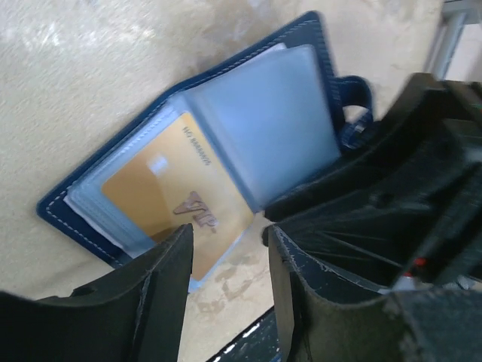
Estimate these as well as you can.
Any idea how wide the gold credit card at (175, 184) is in cm?
about 5.3cm
How far back from the lens is the gold credit card at (175, 184) in cm?
about 14.7cm
What distance is the card holder at (303, 32) from the camera at in cm?
about 15.9cm
How far are the gold credit card at (175, 184) and the card holder at (303, 32) from each other in cm?
about 10.8cm
